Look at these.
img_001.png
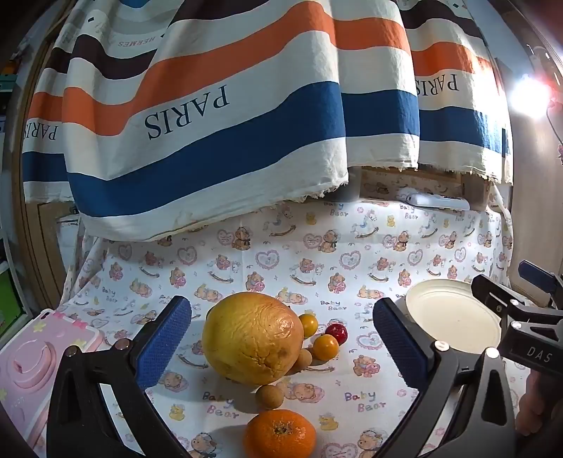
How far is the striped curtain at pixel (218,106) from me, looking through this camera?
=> 23.0 cm.
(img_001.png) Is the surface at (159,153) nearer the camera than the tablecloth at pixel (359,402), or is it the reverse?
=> The tablecloth at pixel (359,402).
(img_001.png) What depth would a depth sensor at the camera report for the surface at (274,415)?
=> 10.9 cm.
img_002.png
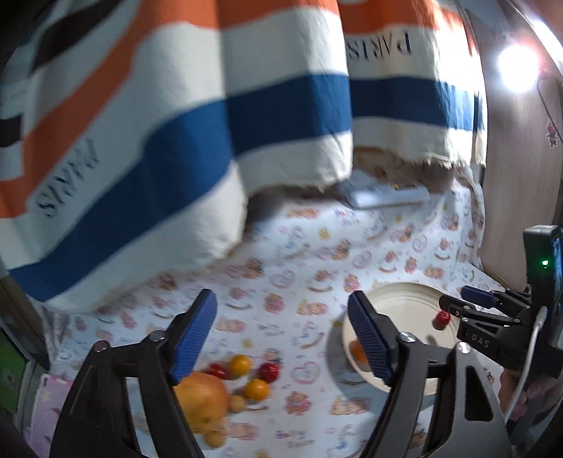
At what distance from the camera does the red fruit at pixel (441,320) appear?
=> 23.0 cm.
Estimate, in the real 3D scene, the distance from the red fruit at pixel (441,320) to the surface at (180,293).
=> 38.8 cm.
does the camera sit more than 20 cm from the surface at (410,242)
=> Yep.
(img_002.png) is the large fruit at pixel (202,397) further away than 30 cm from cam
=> Nope.
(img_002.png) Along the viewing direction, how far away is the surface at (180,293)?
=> 29.3 cm.
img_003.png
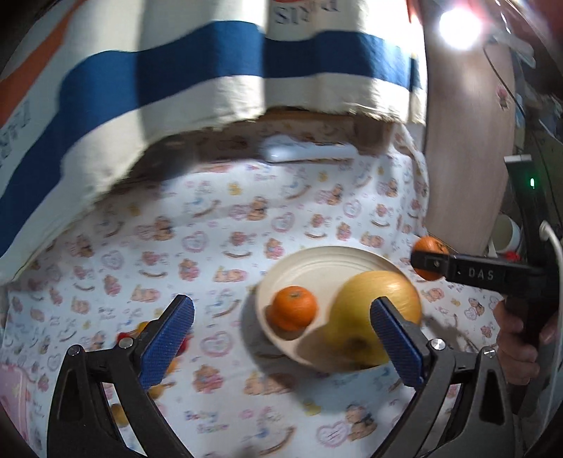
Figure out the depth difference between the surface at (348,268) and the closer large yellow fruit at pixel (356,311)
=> 14.6 cm.
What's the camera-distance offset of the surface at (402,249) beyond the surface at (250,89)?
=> 21.9 cm.
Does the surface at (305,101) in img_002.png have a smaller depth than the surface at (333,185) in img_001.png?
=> Yep.
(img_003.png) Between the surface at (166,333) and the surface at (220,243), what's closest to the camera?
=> The surface at (166,333).
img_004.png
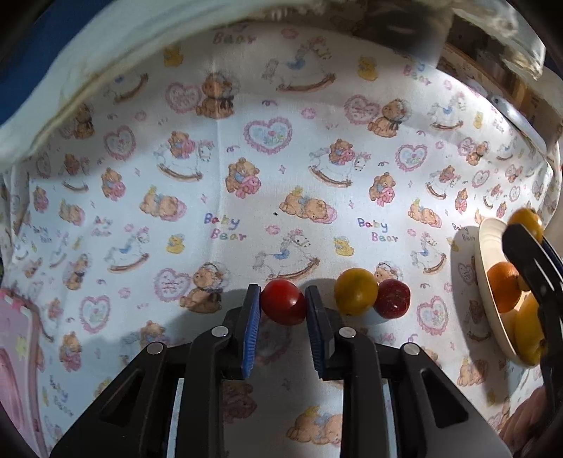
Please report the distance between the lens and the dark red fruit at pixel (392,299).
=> 11.9 cm.
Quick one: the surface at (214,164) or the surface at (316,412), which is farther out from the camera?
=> The surface at (214,164).
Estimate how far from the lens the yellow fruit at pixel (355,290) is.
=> 11.6 cm.
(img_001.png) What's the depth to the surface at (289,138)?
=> 20.8 cm.
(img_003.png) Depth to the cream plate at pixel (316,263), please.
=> 30.4 cm.
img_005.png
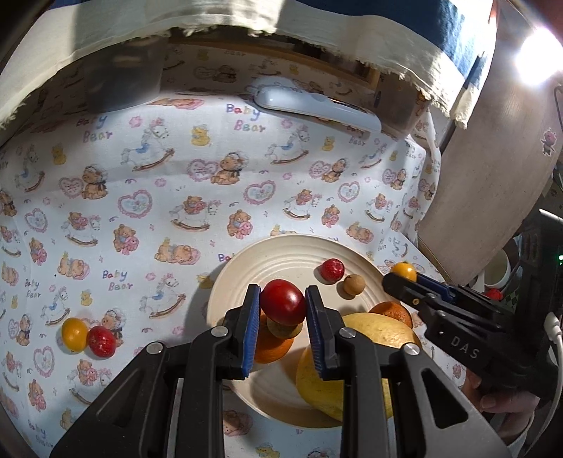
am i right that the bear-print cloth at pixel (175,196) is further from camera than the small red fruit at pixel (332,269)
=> Nope.
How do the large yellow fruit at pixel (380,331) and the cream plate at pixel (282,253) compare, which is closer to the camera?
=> The large yellow fruit.
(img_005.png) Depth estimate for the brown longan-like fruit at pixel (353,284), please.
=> 21.2 cm.
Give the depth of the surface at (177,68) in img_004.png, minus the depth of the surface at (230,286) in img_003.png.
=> -18.1 cm.
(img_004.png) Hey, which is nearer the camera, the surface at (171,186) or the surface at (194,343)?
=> The surface at (194,343).
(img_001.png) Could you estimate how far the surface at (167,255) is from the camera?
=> 32.2 cm.
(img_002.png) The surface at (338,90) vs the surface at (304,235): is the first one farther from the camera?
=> Nope.
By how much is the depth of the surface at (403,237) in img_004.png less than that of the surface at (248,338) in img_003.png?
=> 3.9 cm.
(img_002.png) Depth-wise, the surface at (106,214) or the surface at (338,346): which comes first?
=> The surface at (106,214).
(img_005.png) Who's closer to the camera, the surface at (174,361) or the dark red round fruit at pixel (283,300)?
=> The surface at (174,361).
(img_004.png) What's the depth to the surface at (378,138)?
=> 15.1 cm.
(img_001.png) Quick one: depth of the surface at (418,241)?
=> 32.5 cm.
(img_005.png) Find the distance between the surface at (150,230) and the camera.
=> 19.5 cm.
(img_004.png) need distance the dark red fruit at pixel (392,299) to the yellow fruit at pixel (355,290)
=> 2.9 cm.
